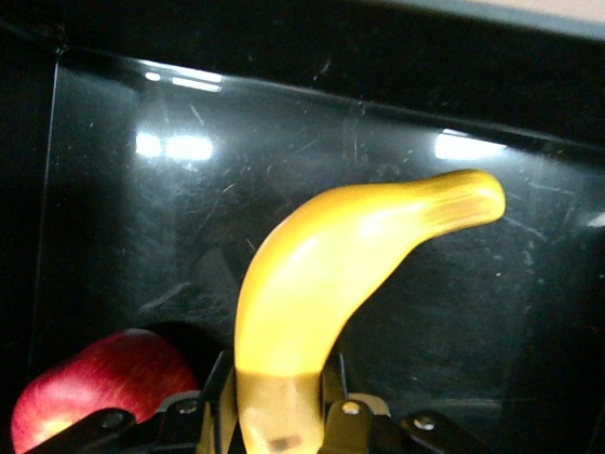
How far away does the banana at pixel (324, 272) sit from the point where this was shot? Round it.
approximately 13 cm
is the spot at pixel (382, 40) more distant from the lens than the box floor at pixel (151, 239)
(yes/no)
no
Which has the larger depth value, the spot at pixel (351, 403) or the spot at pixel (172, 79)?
the spot at pixel (172, 79)
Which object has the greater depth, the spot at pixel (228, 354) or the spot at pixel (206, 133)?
the spot at pixel (206, 133)
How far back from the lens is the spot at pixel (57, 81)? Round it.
approximately 21 cm
